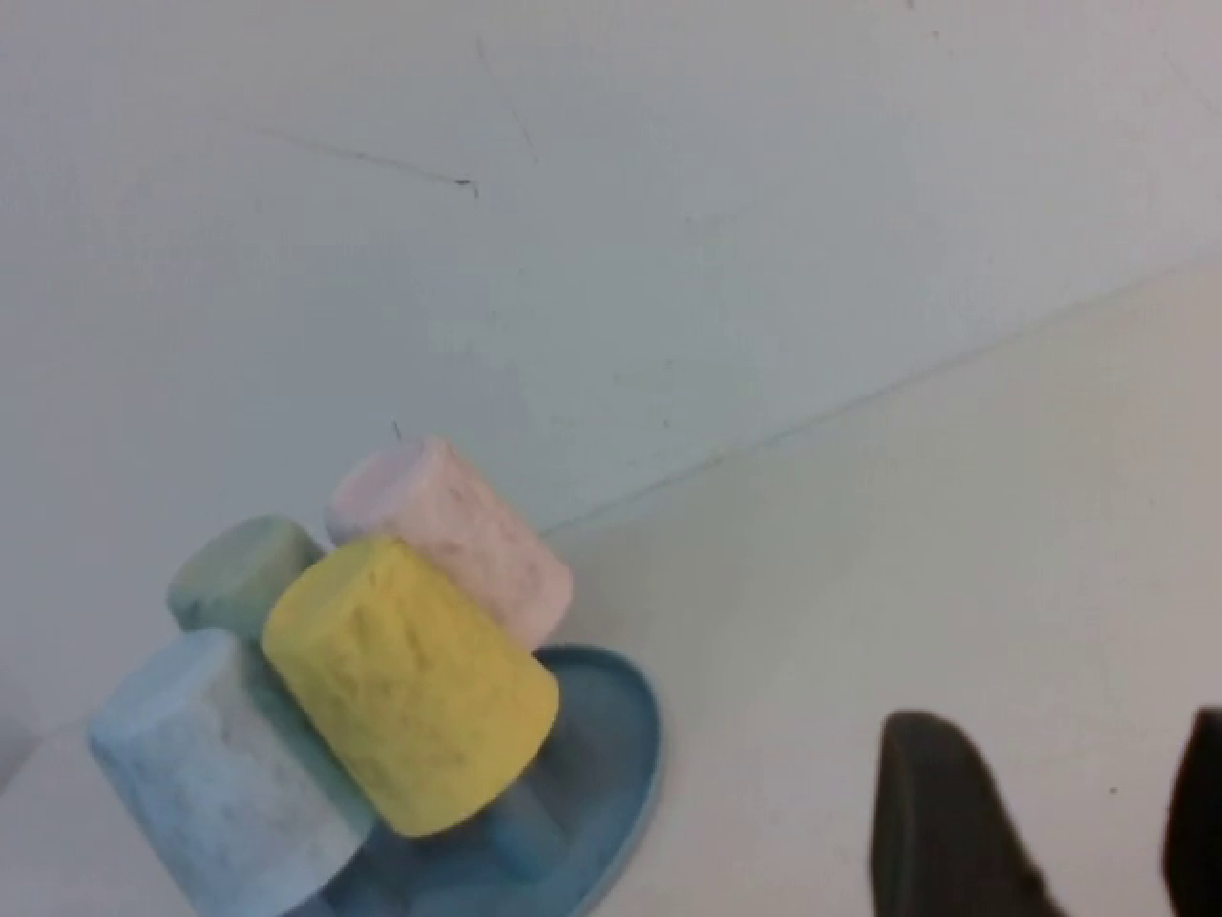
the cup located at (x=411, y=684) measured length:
0.102 m.
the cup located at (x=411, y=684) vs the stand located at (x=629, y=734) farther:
The stand.
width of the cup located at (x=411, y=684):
0.068 m.
